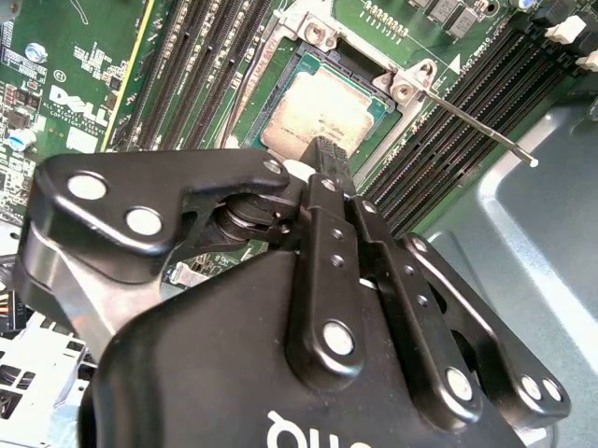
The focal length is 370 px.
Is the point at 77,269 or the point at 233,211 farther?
the point at 233,211

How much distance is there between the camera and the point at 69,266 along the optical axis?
0.226ft

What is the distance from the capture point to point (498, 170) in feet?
0.64

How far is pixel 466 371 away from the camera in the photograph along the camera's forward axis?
0.255 feet

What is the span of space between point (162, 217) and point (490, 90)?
0.16 meters

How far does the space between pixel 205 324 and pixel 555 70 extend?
7.33 inches

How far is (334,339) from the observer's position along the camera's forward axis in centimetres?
6.7

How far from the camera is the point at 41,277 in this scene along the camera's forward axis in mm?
75

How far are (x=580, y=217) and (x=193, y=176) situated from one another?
0.15 m

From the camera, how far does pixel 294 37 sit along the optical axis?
0.16 m

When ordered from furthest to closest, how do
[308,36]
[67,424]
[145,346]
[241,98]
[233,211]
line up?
[67,424] > [241,98] > [308,36] > [233,211] > [145,346]

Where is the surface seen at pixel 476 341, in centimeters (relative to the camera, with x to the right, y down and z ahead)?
(5.1, 3.4, 10.5)

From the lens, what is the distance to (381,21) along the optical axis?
155 millimetres

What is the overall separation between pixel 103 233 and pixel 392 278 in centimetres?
6.7

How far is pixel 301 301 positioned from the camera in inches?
2.90

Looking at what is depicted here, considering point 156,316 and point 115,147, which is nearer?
point 156,316

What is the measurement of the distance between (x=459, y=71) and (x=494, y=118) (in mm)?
31

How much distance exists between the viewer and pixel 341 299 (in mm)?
77

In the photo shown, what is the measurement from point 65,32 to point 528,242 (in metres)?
0.22

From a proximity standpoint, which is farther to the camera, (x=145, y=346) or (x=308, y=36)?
(x=308, y=36)

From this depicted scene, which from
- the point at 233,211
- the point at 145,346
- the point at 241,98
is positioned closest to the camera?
the point at 145,346

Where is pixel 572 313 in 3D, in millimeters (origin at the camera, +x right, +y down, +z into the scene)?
(101, 33, 135)

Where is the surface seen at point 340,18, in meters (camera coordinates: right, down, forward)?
(0.018, -0.086, 0.154)
